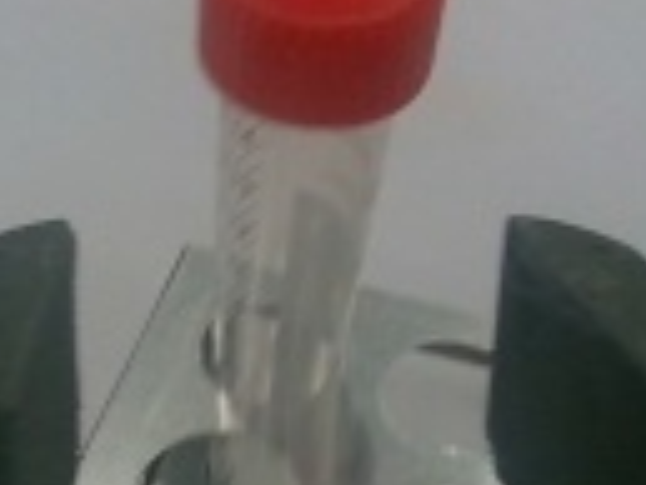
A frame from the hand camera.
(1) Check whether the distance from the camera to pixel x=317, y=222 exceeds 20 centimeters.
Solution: no
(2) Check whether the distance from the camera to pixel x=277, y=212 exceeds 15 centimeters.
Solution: no
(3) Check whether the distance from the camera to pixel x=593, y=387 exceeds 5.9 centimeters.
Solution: yes
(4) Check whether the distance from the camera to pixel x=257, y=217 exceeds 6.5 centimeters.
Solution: yes
